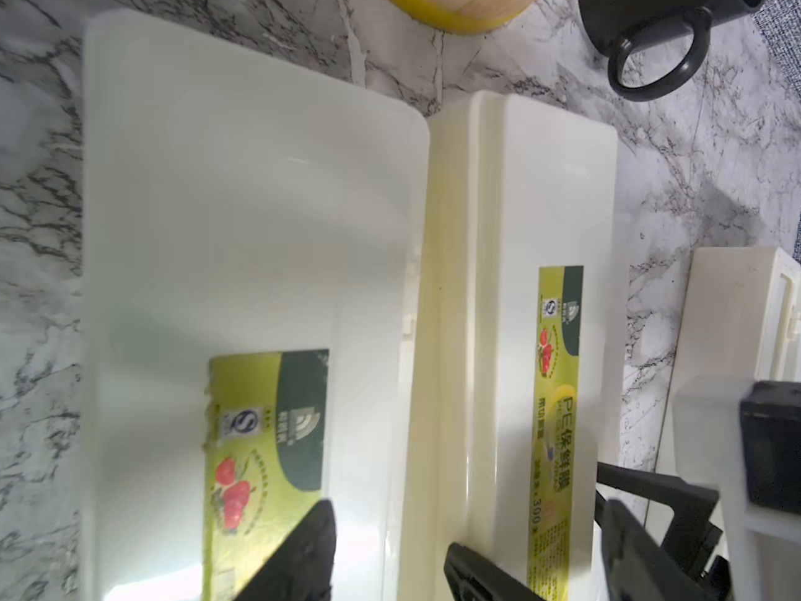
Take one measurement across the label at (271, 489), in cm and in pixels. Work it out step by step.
Actual size ≈ 3.0 cm
Edge pixels: (205, 486), (320, 492)
Apparent size = √((320 - 205)² + (492 - 486)²) = 115 px
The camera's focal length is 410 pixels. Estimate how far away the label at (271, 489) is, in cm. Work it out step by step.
Depth = focal length · actual size / apparent size = 410 · 3.0 / 115 = 10.7 cm
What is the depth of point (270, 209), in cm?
10.5
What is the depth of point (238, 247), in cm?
10.1
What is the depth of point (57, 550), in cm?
15.3
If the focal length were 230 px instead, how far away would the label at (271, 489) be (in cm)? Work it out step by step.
Depth = focal length · actual size / apparent size = 230 · 3.0 / 115 = 6.0 cm
